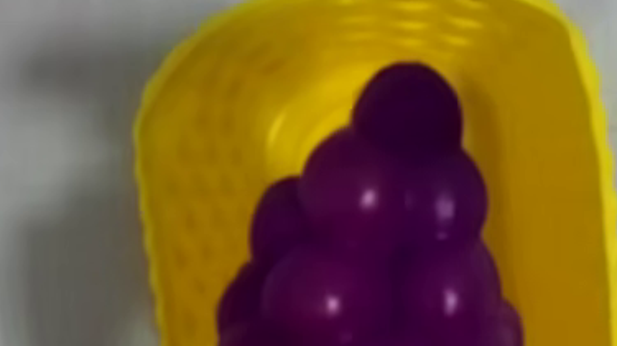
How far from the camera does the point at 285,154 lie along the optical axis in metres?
0.350

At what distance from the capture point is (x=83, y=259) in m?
0.380

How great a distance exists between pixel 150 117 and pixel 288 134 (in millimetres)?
114

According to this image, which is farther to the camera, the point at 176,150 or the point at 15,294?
the point at 15,294

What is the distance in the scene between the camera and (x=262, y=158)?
0.341 meters

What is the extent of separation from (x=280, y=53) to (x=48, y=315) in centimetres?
23.2

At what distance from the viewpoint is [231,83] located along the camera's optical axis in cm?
29.3

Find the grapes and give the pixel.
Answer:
(390, 246)

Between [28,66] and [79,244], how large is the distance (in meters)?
0.124

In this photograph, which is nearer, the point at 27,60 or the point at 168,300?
the point at 168,300

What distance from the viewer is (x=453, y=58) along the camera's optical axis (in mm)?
323

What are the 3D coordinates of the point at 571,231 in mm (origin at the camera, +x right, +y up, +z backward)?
(116, -25, -263)

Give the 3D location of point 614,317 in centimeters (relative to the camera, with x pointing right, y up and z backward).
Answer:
(12.2, -5.6, -22.9)

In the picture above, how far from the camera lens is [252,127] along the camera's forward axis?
32.8 cm

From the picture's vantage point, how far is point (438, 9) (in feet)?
0.887

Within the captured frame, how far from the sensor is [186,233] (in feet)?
0.880

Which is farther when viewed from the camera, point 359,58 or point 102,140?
point 102,140

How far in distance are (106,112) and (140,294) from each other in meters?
0.113
